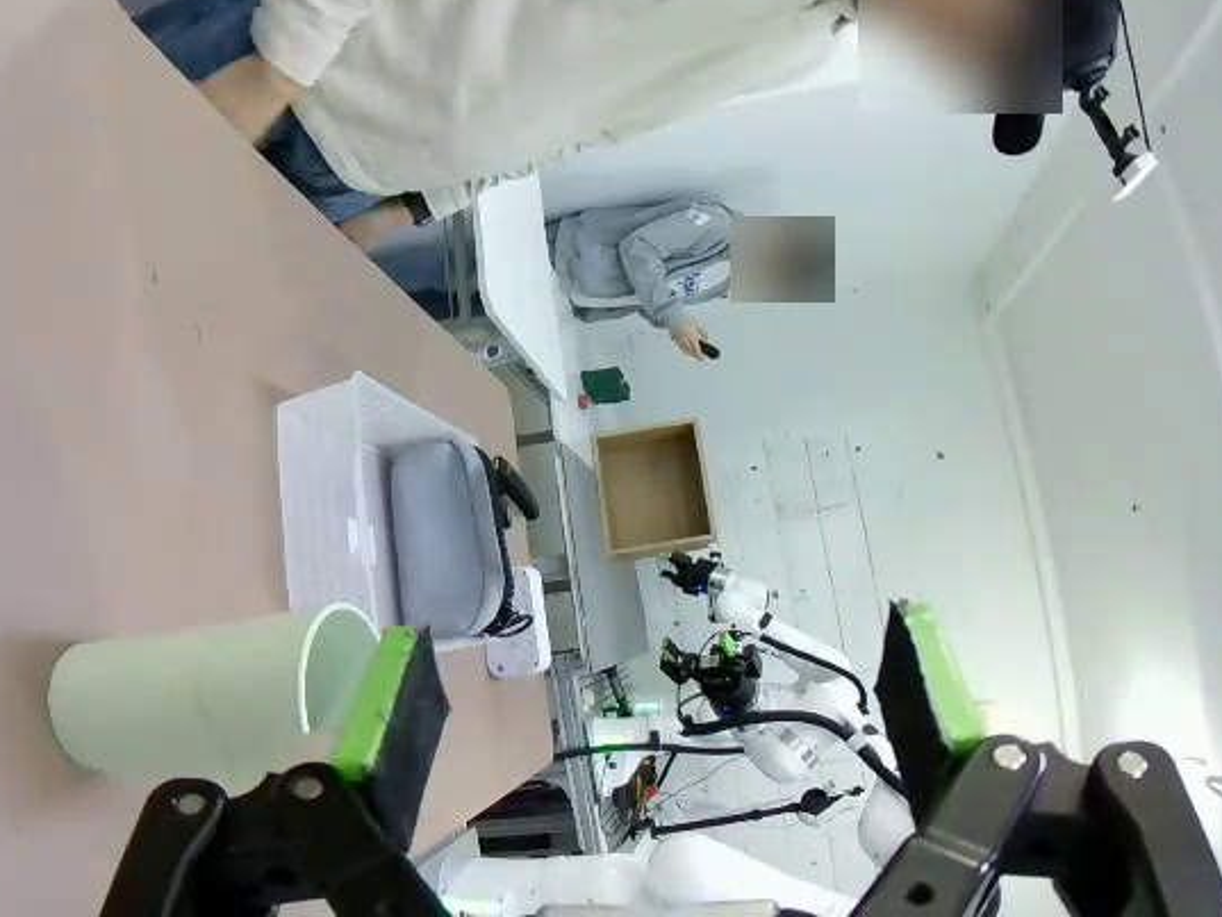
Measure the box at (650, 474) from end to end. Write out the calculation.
True span ≈ 36.4 cm
Edges: (644, 429), (663, 553)
Span in the image = √((663 − 644)² + (553 − 429)²) = 125 px
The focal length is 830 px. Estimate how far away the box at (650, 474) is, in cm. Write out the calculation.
Depth = focal length × true span ÷ span in the image = 830 × 36.4 ÷ 125 = 241.7 cm
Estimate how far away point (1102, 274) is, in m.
2.434
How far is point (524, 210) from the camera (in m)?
1.723
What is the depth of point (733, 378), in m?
3.711
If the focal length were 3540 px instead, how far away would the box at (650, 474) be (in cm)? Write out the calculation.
Depth = focal length × true span ÷ span in the image = 3540 × 36.4 ÷ 125 = 1030.8 cm
